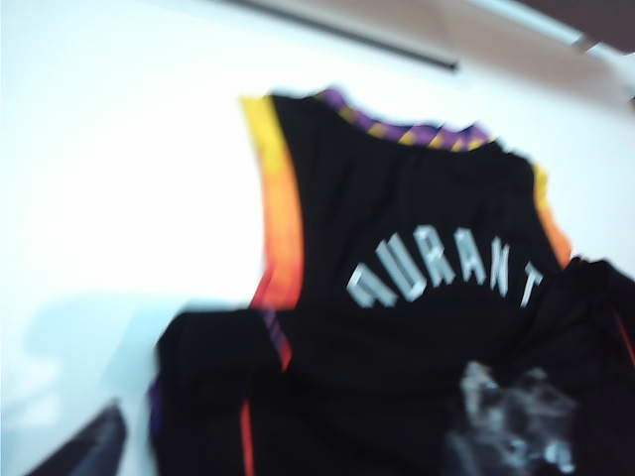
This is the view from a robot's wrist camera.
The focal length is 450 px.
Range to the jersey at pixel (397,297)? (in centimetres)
29.1 centimetres
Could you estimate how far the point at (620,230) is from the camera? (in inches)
19.7 inches
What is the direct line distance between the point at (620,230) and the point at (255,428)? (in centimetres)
47.0 centimetres
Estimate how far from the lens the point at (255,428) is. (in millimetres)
211 millimetres
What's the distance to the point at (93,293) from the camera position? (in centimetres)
20.5 centimetres
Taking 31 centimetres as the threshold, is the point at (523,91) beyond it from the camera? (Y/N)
Y
